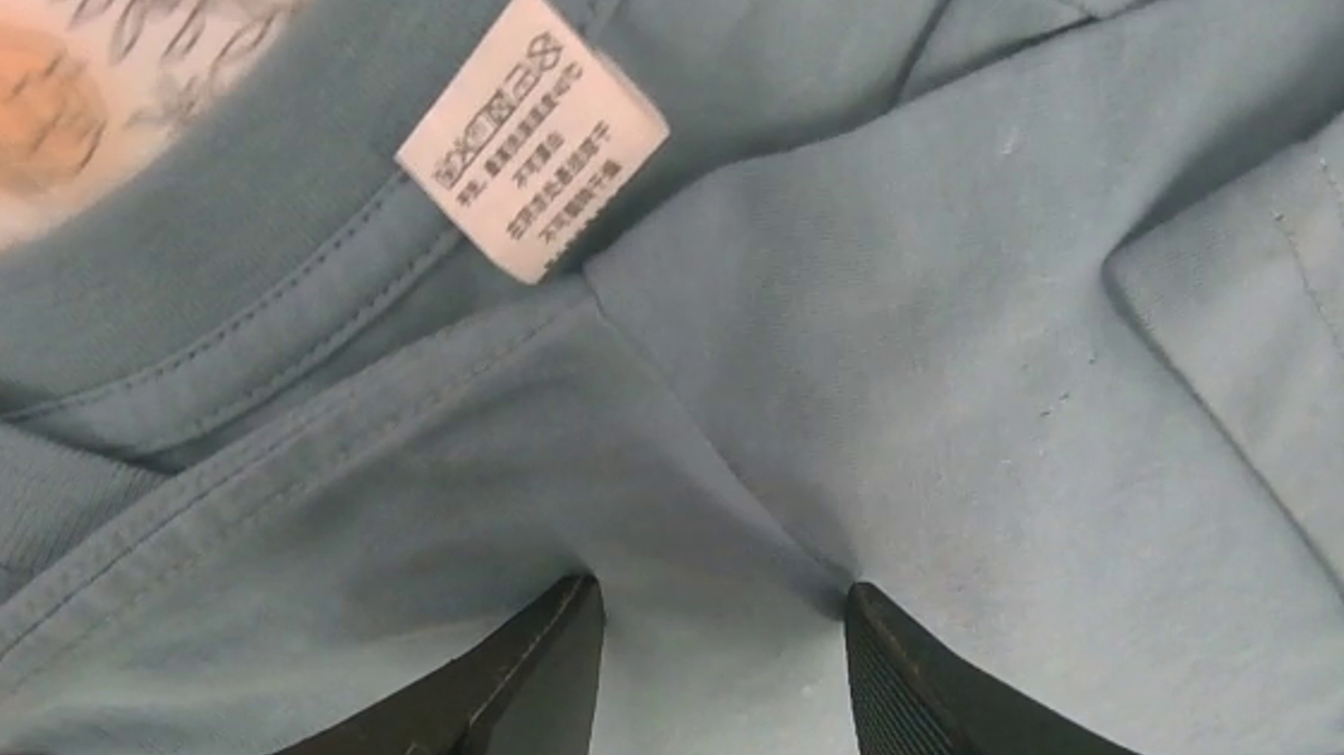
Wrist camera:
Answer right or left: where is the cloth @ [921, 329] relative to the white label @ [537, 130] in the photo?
right

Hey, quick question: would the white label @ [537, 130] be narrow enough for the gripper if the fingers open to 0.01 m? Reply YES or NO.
NO

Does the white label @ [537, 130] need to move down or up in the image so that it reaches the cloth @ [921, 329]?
down

